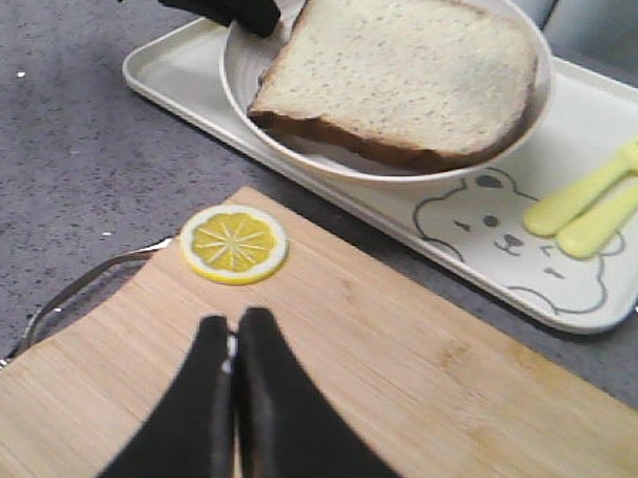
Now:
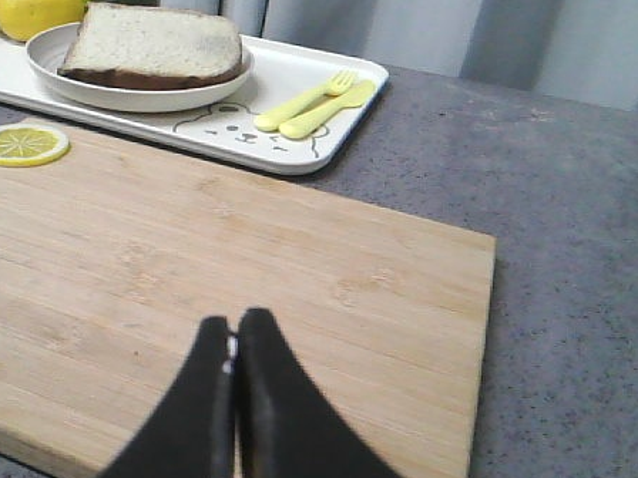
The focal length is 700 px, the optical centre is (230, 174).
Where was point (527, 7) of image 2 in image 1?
out of view
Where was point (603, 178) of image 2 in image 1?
out of view
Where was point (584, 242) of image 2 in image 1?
out of view
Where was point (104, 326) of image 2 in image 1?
out of view
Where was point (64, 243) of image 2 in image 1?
hidden
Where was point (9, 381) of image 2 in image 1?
out of view
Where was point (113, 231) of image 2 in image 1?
hidden
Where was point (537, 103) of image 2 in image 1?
out of view
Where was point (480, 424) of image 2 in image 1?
out of view
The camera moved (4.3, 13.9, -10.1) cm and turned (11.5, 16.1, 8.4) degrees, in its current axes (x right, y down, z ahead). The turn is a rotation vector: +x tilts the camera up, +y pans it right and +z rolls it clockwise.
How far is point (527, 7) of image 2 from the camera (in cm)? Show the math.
Match in image 1: out of view, so can't triangulate
Estimated depth: about 71.3 cm
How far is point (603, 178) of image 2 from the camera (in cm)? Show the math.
Match in image 1: out of view, so can't triangulate
Estimated depth: about 53.4 cm
